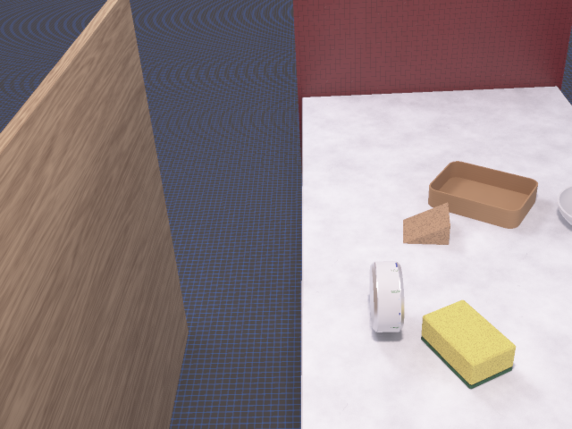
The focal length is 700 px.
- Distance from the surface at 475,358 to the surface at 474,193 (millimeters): 406 mm
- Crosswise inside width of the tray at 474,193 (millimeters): 100 mm
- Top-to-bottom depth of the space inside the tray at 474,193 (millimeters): 29 mm
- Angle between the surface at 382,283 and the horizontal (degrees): 30 degrees
